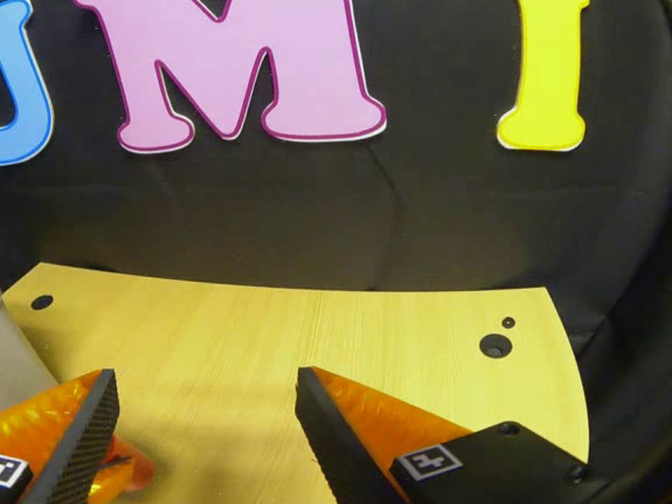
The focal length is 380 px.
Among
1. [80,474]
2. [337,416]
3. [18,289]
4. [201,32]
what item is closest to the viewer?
[80,474]

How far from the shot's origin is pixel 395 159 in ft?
1.629

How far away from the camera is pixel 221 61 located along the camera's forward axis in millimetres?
386

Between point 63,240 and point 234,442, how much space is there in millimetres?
561

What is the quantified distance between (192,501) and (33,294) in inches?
24.56

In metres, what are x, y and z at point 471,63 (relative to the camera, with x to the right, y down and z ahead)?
(0.197, -0.248, 0.402)

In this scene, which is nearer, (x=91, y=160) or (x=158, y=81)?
(x=158, y=81)

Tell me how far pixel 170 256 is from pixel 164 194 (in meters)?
0.158

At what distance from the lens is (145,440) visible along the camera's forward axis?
1.333 feet

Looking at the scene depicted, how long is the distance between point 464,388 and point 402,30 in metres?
0.539

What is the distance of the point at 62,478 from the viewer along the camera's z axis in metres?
0.059

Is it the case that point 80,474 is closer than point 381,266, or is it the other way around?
point 80,474

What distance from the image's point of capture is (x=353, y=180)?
1.703 ft

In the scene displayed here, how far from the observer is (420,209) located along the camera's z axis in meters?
0.556

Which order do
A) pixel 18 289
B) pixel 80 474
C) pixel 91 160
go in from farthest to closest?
pixel 18 289
pixel 91 160
pixel 80 474

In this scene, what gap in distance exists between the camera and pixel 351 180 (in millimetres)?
519

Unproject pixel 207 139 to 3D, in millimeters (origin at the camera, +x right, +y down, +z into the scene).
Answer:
(-168, -174, 465)

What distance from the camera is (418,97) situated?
43.4 centimetres

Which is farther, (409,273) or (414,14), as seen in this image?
(409,273)

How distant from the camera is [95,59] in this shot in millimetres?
362

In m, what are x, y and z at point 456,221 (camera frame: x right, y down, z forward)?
(0.194, -0.048, 0.574)

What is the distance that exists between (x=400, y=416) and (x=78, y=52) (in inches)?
22.16

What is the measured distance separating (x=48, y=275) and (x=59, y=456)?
841mm
